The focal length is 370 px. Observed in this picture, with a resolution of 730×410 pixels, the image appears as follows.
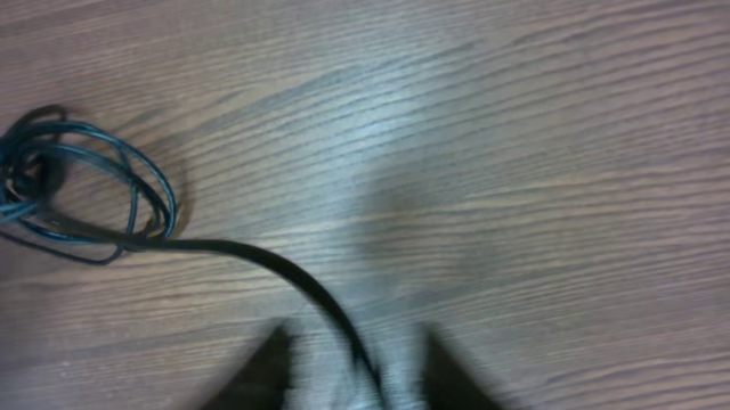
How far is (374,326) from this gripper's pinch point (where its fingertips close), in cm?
23.2

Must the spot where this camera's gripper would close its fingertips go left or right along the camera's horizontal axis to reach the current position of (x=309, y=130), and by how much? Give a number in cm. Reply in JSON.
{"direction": "left", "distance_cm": 4.2}

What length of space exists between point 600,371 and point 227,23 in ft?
1.40

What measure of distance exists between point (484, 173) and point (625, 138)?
11.5cm

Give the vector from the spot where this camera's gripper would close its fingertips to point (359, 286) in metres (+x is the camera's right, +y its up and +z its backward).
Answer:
(-0.001, -0.036, -0.218)

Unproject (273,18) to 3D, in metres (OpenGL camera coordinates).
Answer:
(-0.071, 0.149, -0.296)

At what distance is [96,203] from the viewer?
1.040 ft

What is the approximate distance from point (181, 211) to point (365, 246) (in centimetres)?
15.9

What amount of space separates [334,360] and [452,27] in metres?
0.29

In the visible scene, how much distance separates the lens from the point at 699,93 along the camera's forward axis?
287mm

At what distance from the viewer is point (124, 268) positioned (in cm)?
32.1

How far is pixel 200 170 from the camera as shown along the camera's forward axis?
31.0 cm

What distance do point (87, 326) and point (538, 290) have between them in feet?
1.30

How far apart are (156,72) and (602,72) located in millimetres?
360

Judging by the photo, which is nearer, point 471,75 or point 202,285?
point 471,75

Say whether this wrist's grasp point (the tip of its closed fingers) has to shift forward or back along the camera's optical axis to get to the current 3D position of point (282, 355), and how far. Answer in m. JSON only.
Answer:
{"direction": "back", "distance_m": 0.017}

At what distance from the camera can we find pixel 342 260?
1.023 ft

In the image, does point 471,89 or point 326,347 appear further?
point 326,347

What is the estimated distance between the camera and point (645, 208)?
29.7 centimetres

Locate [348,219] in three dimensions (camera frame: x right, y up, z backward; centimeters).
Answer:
(-1.1, -1.3, -30.8)

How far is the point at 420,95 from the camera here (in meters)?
0.30

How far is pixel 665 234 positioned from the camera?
0.30 m

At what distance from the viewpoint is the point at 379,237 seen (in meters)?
0.31

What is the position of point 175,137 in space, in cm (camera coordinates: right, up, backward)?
(-15.6, 5.5, -30.9)
